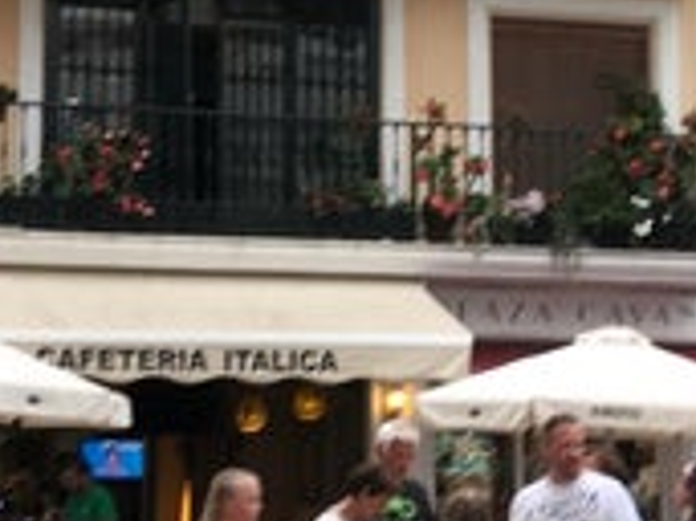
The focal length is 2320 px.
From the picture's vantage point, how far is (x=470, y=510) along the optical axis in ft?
31.5

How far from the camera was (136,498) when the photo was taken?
2058 centimetres

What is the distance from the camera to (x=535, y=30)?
2029cm

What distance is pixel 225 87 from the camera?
19547 millimetres

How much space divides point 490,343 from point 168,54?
141 inches

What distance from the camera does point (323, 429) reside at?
20.3m

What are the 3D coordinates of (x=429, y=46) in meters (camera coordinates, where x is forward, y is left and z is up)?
(19.90, -0.70, 1.83)

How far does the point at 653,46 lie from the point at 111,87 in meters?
4.73

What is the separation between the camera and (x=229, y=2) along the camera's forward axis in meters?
19.6

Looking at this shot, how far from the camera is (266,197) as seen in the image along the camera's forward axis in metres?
19.2

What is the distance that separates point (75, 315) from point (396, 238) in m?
2.94

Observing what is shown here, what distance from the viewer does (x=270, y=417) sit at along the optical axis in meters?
20.3

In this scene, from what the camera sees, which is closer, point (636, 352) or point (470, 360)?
point (636, 352)

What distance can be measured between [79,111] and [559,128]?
414 centimetres

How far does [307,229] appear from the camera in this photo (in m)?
19.0

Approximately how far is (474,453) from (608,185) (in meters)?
2.52

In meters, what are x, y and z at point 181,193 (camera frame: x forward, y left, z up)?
(19.15, 1.35, 0.55)

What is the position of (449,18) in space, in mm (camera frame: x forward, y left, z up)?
(19956, -878, 2077)

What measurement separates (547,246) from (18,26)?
4.68 metres
